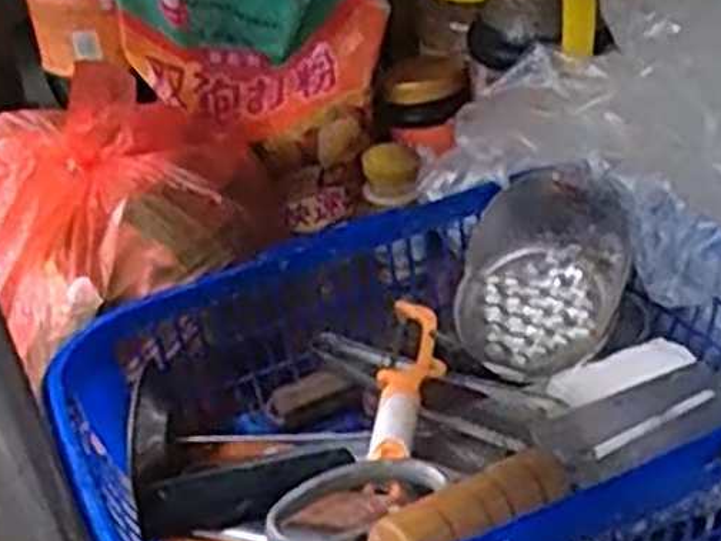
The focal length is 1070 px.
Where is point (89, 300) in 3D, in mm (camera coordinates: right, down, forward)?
(-145, 16, 577)

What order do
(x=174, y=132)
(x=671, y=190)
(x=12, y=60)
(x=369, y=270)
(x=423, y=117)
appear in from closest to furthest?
1. (x=671, y=190)
2. (x=369, y=270)
3. (x=174, y=132)
4. (x=423, y=117)
5. (x=12, y=60)

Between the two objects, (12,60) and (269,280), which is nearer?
(269,280)

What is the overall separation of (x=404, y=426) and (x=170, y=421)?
0.121 metres

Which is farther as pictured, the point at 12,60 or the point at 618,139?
the point at 12,60

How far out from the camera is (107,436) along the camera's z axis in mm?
585

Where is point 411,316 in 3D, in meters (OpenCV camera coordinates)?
(0.029, 0.026, 0.598)

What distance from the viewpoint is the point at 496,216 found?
2.095 ft

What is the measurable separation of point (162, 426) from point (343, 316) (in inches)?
5.28

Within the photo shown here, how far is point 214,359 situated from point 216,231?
75 millimetres

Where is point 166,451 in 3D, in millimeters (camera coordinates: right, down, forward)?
(-100, 94, 554)

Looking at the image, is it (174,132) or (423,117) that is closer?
(174,132)

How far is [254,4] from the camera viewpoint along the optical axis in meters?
0.761

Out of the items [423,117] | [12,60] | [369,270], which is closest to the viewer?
[369,270]

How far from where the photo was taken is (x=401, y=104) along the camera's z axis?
0.756m

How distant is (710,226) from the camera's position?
0.557 meters

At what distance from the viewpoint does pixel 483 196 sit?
64.1 centimetres

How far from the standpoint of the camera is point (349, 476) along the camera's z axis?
1.629 feet

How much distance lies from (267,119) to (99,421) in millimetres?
263

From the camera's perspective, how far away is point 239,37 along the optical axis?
2.532 feet

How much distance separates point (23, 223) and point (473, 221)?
0.262 meters

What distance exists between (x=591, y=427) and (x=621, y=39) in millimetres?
212

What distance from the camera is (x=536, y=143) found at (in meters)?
0.640
